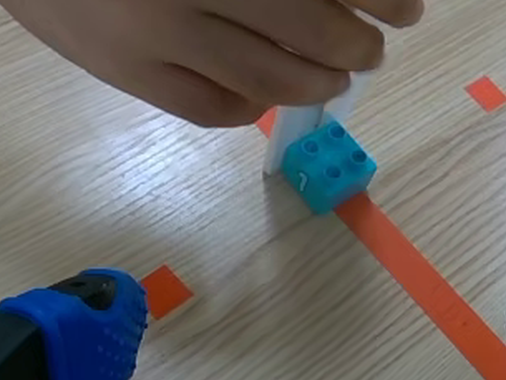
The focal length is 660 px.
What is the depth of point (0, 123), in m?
0.309
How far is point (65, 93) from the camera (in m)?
0.321
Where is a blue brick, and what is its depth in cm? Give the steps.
Pixel: (327, 166)
Edges: (297, 192), (356, 143)
Span in pixels = √((356 − 297)² + (192 − 143)²) = 77 px
Real span ≈ 3.5 cm
Depth = focal length × real span / span in pixels = 660 × 3.5 / 77 = 30.0 cm
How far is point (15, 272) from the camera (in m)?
0.278
